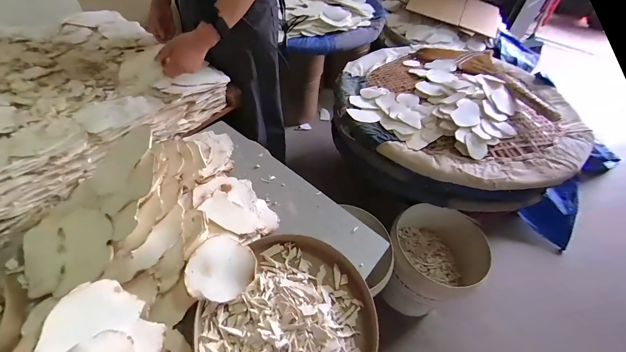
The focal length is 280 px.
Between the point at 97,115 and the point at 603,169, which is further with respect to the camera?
the point at 603,169

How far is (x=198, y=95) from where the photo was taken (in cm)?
74.8

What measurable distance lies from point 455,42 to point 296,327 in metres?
1.722

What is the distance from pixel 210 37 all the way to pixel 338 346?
656mm

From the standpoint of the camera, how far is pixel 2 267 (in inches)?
19.94

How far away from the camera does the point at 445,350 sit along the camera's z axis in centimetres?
97.6

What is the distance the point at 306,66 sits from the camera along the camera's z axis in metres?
1.449

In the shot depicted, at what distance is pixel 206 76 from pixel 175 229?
470mm

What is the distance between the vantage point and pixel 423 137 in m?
0.853

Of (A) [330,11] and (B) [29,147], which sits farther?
(A) [330,11]

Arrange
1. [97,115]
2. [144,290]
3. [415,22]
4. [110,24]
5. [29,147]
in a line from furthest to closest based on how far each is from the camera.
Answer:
[415,22], [110,24], [97,115], [29,147], [144,290]

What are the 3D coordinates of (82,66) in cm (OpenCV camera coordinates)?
(-64.9, -30.9, 77.7)

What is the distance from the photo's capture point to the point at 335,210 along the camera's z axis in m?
0.662

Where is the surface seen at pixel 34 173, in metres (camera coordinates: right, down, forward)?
(-0.558, -0.005, 0.554)

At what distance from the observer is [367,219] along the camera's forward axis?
849mm

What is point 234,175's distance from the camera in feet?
2.287

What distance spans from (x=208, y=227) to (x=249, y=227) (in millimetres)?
84

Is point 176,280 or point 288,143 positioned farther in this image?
point 288,143

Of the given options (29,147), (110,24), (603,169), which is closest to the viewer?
(29,147)

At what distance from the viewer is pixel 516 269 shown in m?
1.216

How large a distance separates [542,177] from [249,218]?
74.1cm

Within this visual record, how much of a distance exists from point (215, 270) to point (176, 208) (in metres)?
0.146

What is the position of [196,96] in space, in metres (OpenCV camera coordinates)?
(-0.312, -0.214, 0.745)
